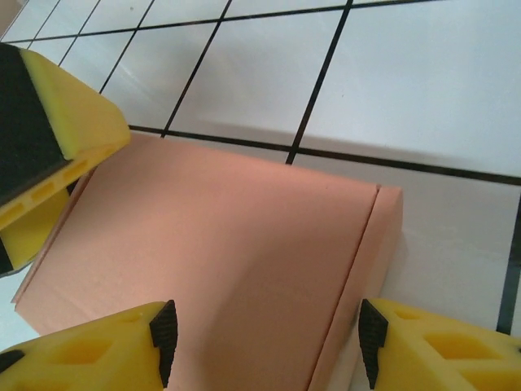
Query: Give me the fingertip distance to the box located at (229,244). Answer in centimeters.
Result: 3.3
